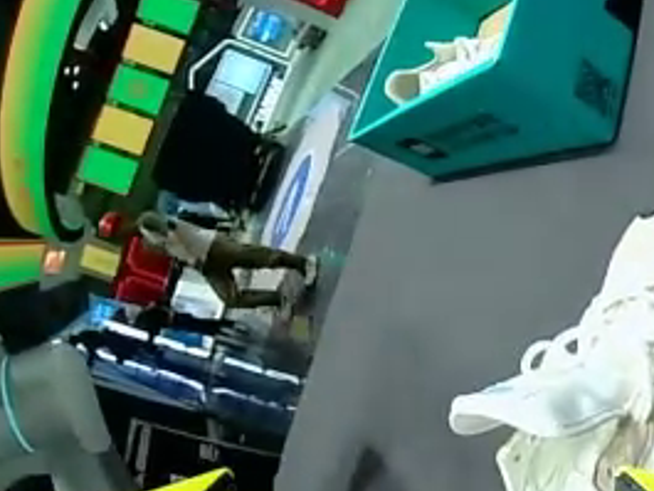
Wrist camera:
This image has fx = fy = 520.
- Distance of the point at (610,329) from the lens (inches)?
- 9.7 in
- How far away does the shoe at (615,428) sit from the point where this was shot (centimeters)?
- 20.0 cm
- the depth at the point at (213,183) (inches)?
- 287.0 in
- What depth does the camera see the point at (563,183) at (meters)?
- 0.462 m
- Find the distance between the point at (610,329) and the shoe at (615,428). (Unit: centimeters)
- 6.5 cm
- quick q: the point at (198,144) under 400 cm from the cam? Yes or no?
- no
